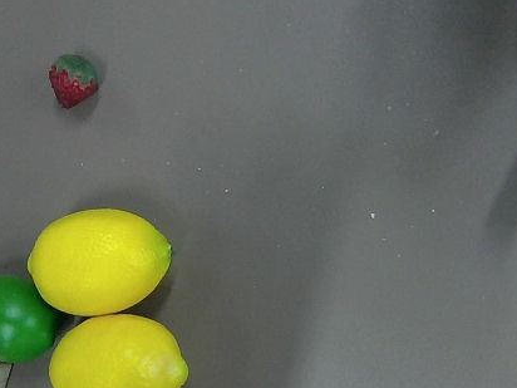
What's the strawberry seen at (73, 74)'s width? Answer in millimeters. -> About 30 millimeters across.
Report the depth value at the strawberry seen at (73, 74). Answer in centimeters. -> About 38.7 centimeters from the camera.
